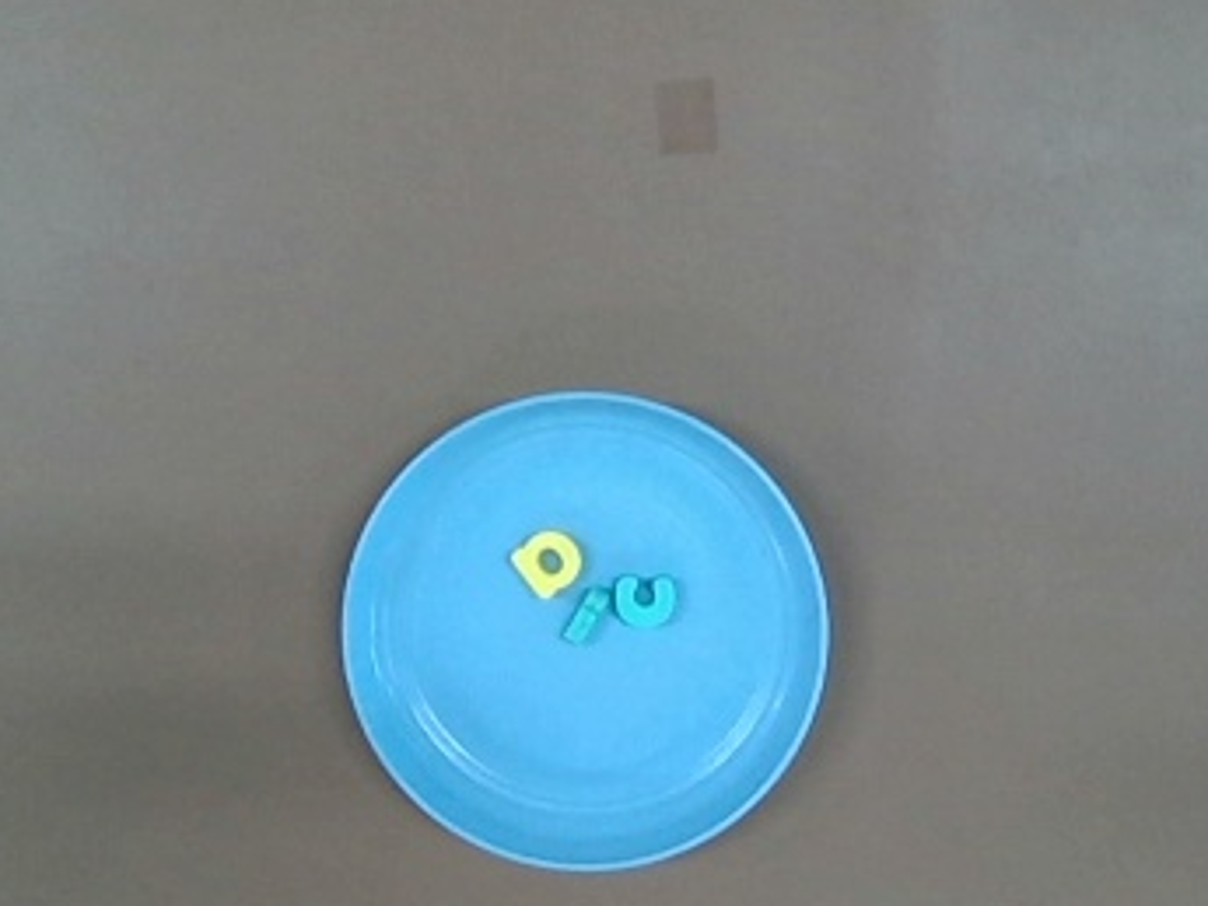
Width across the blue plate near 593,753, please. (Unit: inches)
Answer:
7.8in
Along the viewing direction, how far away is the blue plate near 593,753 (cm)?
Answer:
57.3cm
